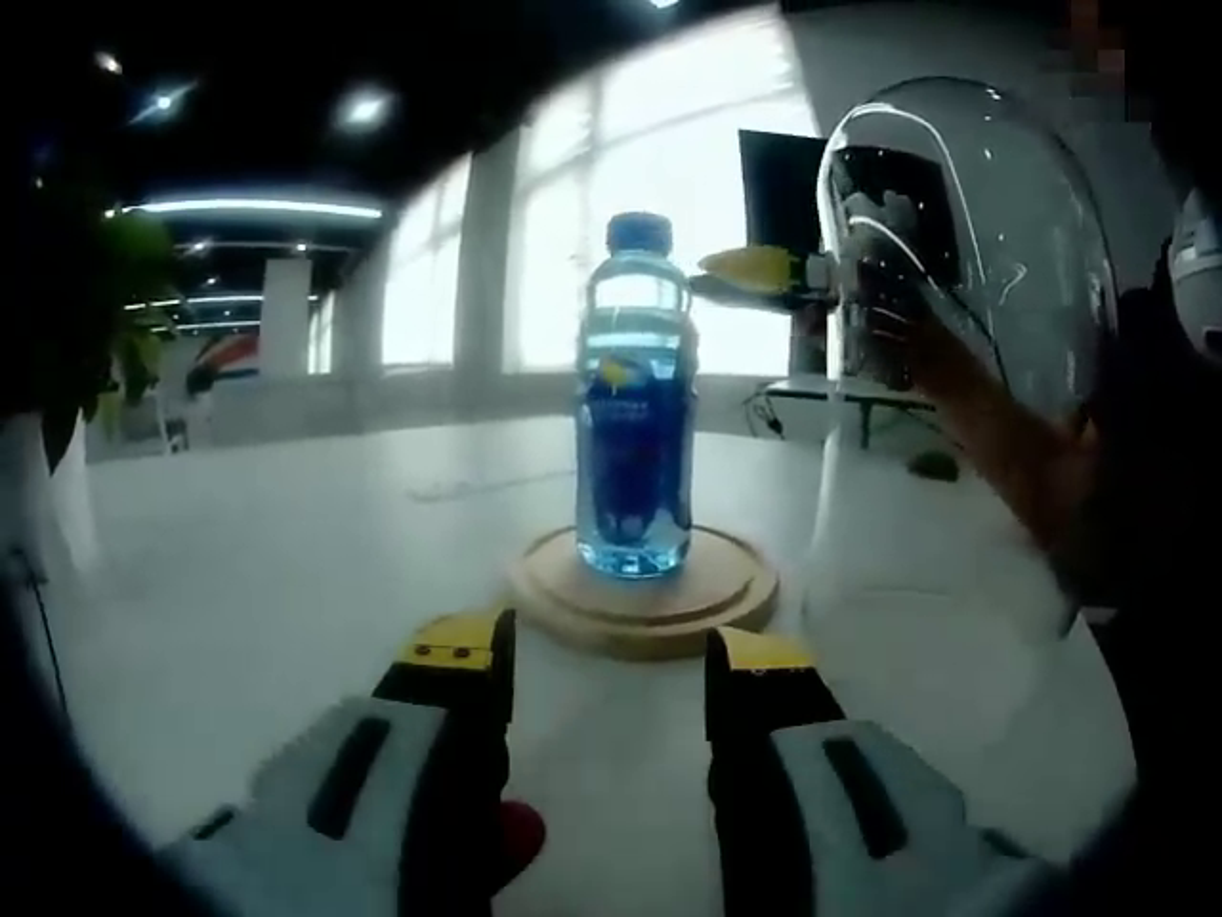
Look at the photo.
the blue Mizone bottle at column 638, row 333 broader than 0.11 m No.
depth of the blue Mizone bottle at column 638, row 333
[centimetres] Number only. 19.9
